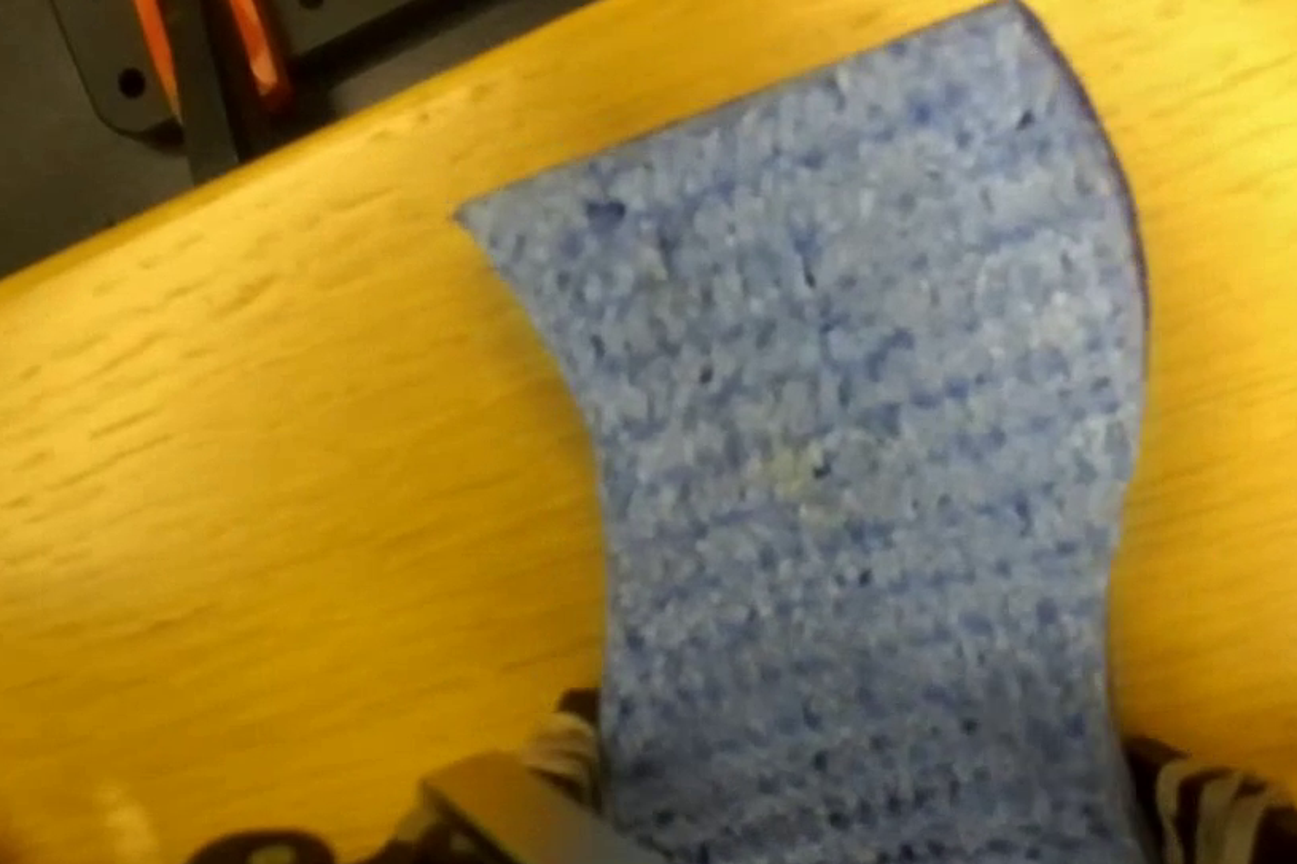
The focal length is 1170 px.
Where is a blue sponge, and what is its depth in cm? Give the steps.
Pixel: (864, 414)
Opposite edges: (607, 616), (1128, 488)
Apparent size = sqrt((1128 - 607)^2 + (616 - 488)^2) = 536 px
True size: about 6.1 cm
Distance = focal length * true size / apparent size = 1170 * 6.1 / 536 = 13.3 cm
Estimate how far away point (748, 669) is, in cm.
14.0
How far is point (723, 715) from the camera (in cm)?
14.1
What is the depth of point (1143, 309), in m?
0.125
